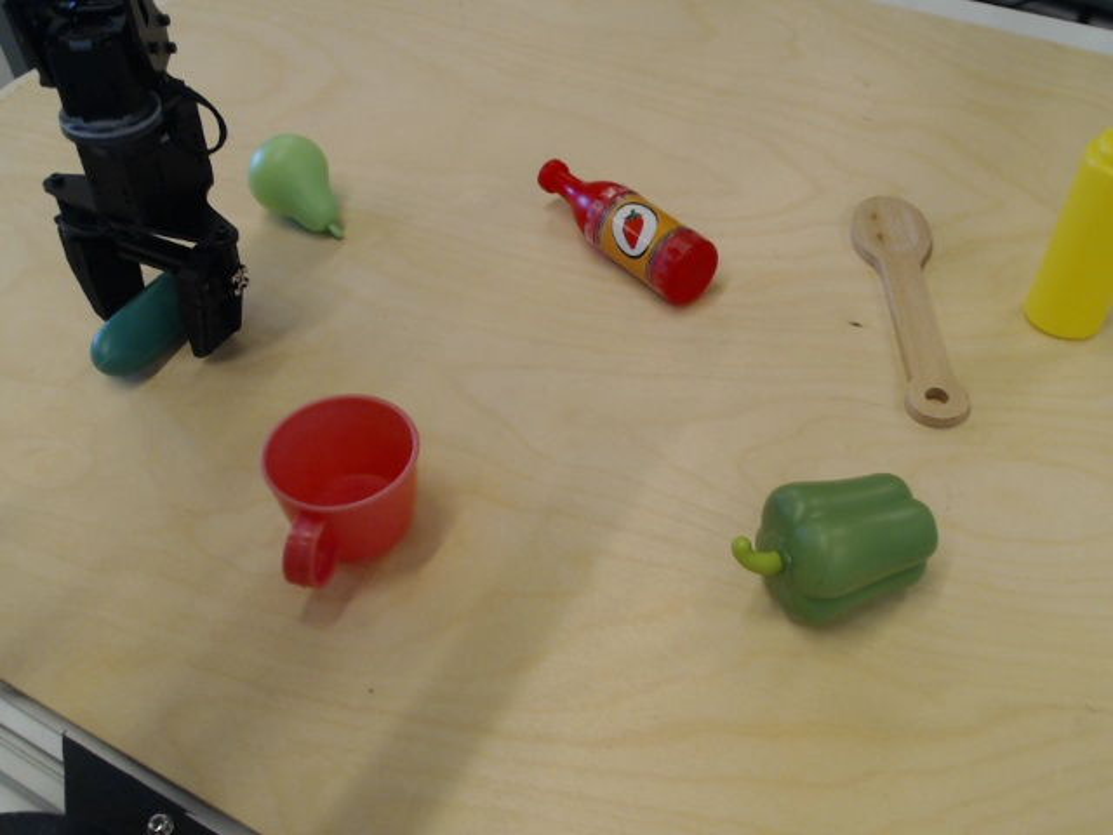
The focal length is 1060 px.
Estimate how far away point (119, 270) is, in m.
0.500
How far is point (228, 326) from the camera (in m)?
0.495
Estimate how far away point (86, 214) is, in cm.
47.5
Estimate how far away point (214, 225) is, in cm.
45.0
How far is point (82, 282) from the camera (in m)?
0.490
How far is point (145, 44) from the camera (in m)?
0.405
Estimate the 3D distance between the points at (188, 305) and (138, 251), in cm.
3.6
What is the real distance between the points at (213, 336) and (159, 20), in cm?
13.4
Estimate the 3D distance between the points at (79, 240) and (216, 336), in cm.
7.1
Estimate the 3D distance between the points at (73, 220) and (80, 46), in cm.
10.0
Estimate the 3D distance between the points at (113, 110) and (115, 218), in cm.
5.3
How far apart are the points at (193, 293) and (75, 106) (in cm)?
8.6
